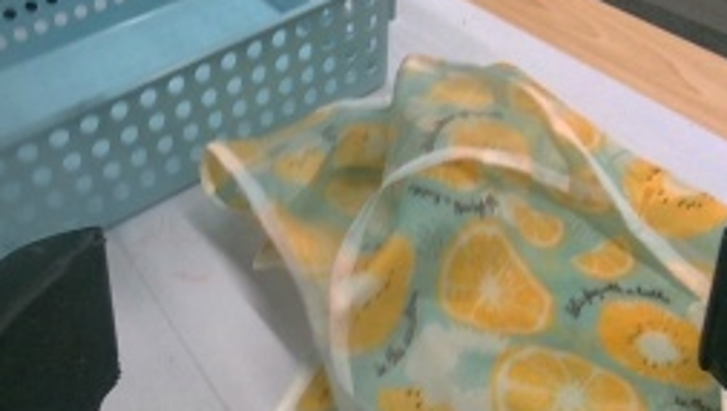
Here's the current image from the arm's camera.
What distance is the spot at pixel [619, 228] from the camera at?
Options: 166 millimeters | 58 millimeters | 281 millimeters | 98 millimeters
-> 281 millimeters
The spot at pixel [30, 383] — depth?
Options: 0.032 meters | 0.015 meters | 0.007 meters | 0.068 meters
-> 0.068 meters
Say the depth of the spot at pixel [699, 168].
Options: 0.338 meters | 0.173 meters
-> 0.338 meters
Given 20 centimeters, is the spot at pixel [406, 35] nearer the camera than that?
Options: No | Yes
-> No
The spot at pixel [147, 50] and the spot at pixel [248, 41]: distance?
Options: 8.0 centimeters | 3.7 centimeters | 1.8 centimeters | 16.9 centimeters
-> 16.9 centimeters
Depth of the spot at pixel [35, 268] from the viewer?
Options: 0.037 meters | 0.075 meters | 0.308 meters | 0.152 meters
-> 0.075 meters
